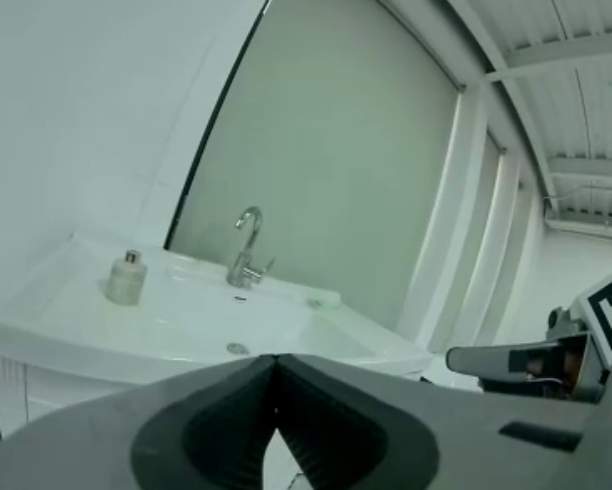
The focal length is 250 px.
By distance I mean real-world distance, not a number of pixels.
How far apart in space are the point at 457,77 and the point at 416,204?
3.942 feet

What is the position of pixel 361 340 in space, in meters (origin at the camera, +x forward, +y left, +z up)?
(0.747, -0.171, -0.291)

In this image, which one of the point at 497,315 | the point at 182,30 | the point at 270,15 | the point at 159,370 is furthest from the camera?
the point at 497,315

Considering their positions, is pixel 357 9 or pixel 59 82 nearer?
pixel 59 82

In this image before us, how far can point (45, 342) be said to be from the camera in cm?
19.7

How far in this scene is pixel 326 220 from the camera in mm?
1233

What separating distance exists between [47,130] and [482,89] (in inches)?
106.84

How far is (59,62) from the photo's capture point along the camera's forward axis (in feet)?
1.39

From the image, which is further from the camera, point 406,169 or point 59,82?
point 406,169

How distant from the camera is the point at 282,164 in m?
1.05

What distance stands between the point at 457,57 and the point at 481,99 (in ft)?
1.27

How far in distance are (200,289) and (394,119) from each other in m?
1.41

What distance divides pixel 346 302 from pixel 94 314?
1256mm

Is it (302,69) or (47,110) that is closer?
(47,110)

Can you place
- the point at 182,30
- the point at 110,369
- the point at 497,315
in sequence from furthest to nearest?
the point at 497,315
the point at 182,30
the point at 110,369

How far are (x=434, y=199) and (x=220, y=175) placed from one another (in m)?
1.53

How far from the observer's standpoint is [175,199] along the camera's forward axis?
27.79 inches

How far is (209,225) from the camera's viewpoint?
925 millimetres

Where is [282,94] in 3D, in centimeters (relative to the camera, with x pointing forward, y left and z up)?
(99.2, 8.8, 65.9)

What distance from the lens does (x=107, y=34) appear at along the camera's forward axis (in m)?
0.48

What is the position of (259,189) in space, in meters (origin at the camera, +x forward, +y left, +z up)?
(1.013, 0.191, 0.233)

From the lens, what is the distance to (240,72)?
34.42 inches

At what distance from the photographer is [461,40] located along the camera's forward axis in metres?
1.43
